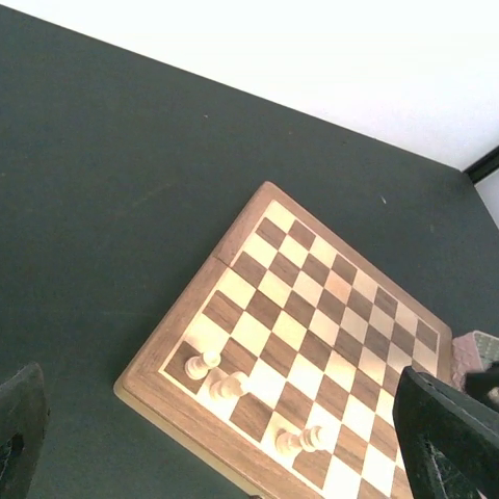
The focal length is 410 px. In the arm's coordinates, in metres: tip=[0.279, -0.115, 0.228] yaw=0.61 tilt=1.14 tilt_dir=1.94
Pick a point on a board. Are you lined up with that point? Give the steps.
Board: at (297, 314)
Where the gripper would land if it went straight down: (64, 488)
Gap right in the image ≈ 0.173 m
Gap up in the image ≈ 0.150 m
Image right, in the arm's axes = (cos(yaw), sin(yaw)) = (cos(0.61), sin(0.61)) = (0.820, 0.573)
Image up, in the arm's axes = (-sin(yaw), cos(yaw)) = (-0.573, 0.820)
Move = gap right × image right + gap up × image up = 0.173 × (0.820, 0.573) + 0.150 × (-0.573, 0.820) = (0.056, 0.222) m
New position = tip + move = (0.279, -0.115) + (0.056, 0.222) = (0.335, 0.107) m
Distance to move = √(0.056² + 0.222²) = 0.229 m
Lined up (within 0.02 m)? 0.229 ≥ 0.02, so no
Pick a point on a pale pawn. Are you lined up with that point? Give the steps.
Pale pawn: at (199, 366)
Where the gripper would land if it went straight down: (64, 488)
Gap right in the image ≈ 0.070 m
Gap up in the image ≈ 0.077 m
Image right, in the arm's axes = (cos(yaw), sin(yaw)) = (cos(0.61), sin(0.61)) = (0.820, 0.573)
Image up, in the arm's axes = (-sin(yaw), cos(yaw)) = (-0.573, 0.820)
Move = gap right × image right + gap up × image up = 0.070 × (0.820, 0.573) + 0.077 × (-0.573, 0.820) = (0.013, 0.103) m
New position = tip + move = (0.279, -0.115) + (0.013, 0.103) = (0.292, -0.012) m
Distance to move = √(0.013² + 0.103²) = 0.104 m
Lined up (within 0.02 m)? 0.104 ≥ 0.02, so no
